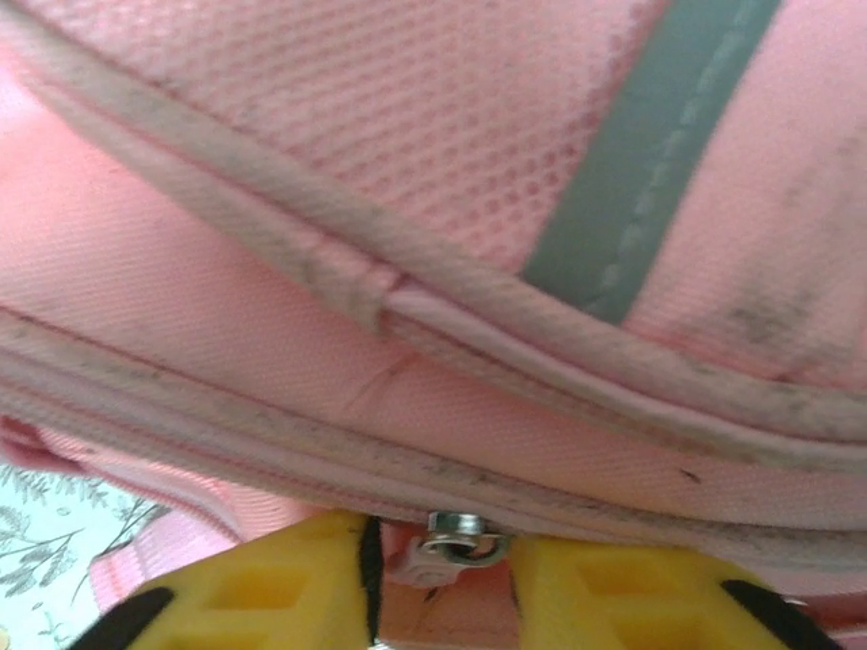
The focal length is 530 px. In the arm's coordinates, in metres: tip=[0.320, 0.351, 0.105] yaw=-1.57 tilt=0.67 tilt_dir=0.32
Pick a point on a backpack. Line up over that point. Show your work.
Backpack: pixel (447, 312)
Where the gripper would land: (444, 526)
Error right in the picture ≈ 0.012 m
Error up in the picture ≈ 0.028 m
Picture right, in the arm's axes = (cos(yaw), sin(yaw)) = (cos(-1.57), sin(-1.57)) = (0.001, -1.000)
Picture up, in the arm's axes = (-sin(yaw), cos(yaw)) = (1.000, 0.001)
Move = error right × picture right + error up × picture up = 0.012 × (0.001, -1.000) + 0.028 × (1.000, 0.001) = (0.028, -0.012) m
New position = tip + move = (0.320, 0.351) + (0.028, -0.012) = (0.348, 0.339) m
Distance to move = √(0.028² + (-0.012)²) = 0.030 m
Lined up already (within 0.02 m)? 0.030 ≥ 0.02, so no
